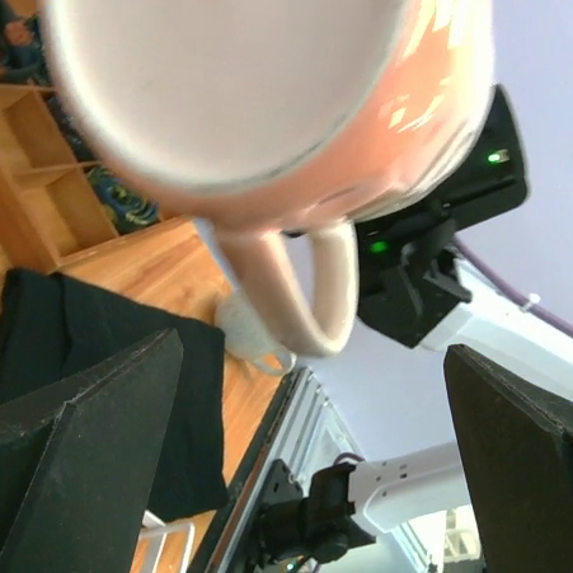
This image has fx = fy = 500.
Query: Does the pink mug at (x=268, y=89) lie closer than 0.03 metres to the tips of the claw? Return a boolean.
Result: false
